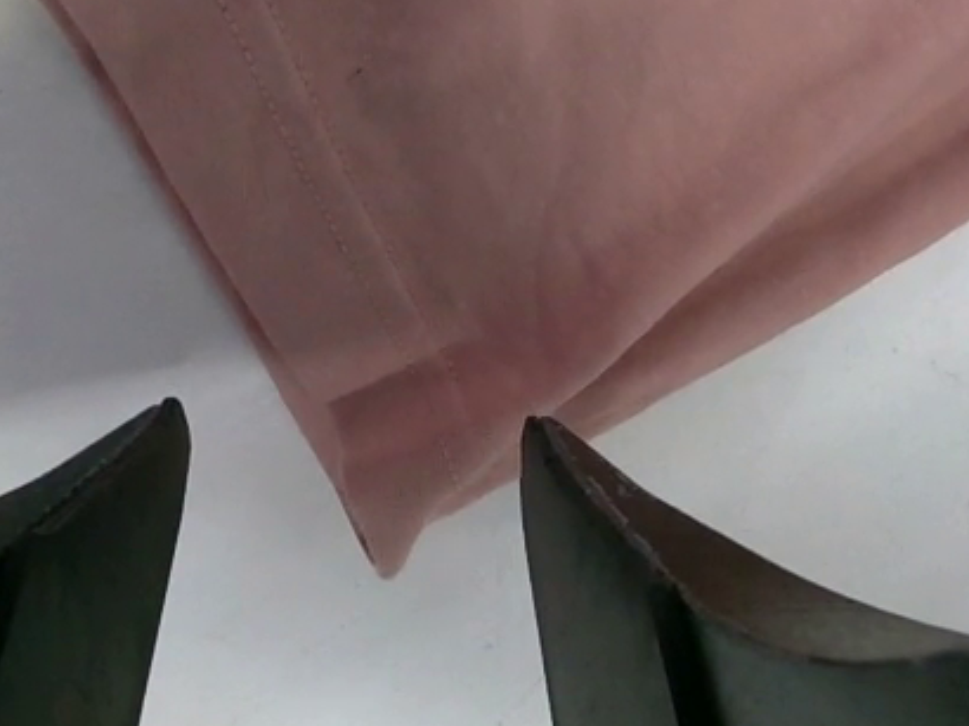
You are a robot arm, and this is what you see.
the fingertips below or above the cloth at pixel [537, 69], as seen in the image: Below.
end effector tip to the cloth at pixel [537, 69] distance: 7 cm.
